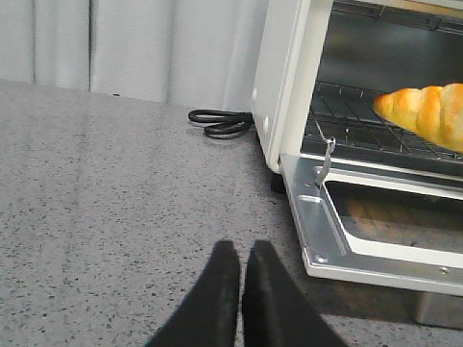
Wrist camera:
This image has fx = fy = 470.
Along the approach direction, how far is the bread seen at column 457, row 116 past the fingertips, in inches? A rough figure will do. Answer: 10 inches.
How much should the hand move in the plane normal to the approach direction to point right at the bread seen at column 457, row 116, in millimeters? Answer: Go 171 millimeters to the right and 42 millimeters down.
